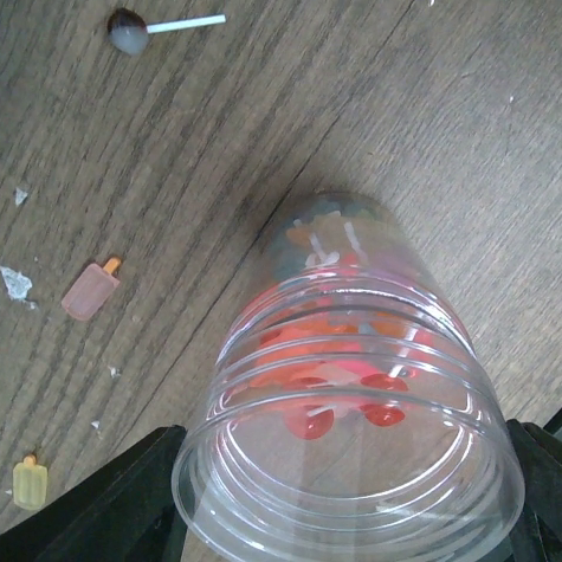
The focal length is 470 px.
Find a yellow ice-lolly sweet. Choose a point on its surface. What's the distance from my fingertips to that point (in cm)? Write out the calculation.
Where the fingertips would meet: at (347, 450), depth ≈ 9.5 cm
Yellow ice-lolly sweet: at (30, 476), depth ≈ 24.1 cm
Ahead = object depth - fingertip depth = 24.1 - 9.5 = 14.6 cm
Right of the fingertips ≈ -16.6 cm
Down from the fingertips ≈ 6.8 cm
Distance = sqrt(ahead^2 + right^2 + down^2) = sqrt(14.6^2 + (-16.6)^2 + 6.8^2) = 23.1 cm
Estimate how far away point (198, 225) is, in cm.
20.2
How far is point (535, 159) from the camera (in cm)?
19.6
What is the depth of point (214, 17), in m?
0.173
